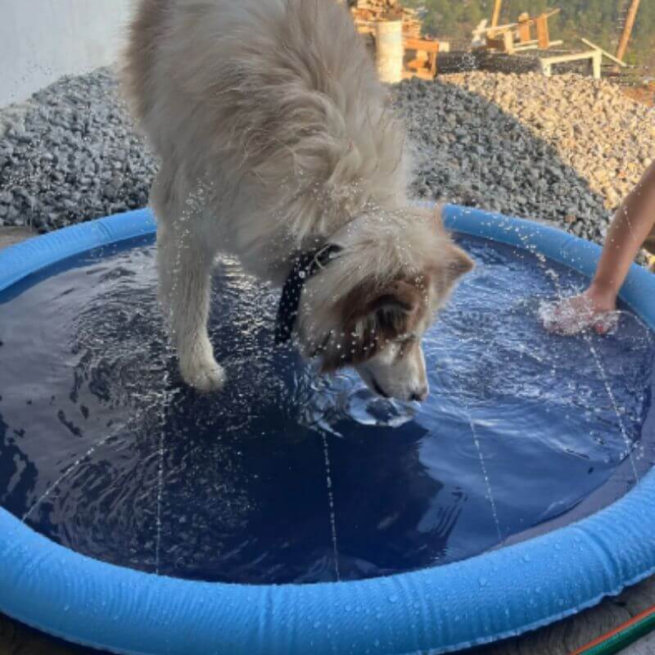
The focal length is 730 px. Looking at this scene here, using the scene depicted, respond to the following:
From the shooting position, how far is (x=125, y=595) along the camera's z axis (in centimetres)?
197

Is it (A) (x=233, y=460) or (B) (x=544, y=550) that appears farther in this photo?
(A) (x=233, y=460)

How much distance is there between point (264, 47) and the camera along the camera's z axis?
2500 mm

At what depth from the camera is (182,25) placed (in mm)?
2859

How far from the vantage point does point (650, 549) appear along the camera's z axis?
2.26 meters

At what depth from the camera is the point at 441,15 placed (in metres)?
13.0

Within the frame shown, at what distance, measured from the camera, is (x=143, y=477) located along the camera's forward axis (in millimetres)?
2764

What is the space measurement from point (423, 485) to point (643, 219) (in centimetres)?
208

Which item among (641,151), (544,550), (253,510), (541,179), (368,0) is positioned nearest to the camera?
(544,550)

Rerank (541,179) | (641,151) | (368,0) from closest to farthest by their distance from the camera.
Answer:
1. (541,179)
2. (641,151)
3. (368,0)

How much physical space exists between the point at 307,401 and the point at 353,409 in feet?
0.69

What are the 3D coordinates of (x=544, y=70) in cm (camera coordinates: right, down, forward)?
(321, -382, 1088)

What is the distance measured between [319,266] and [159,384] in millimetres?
1365

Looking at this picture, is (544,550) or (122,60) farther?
(122,60)

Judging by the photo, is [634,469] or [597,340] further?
[597,340]

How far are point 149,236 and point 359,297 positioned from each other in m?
3.18

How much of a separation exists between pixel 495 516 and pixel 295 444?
2.78ft

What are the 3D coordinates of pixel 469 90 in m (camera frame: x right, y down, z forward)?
(1.77, -2.95, 9.11)

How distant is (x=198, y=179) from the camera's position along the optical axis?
286cm

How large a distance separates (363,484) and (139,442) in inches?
36.3

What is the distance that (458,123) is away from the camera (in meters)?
8.09

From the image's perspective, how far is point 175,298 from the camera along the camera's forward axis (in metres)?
3.34

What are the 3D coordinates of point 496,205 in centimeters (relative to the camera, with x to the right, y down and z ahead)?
(143, -103, 619)
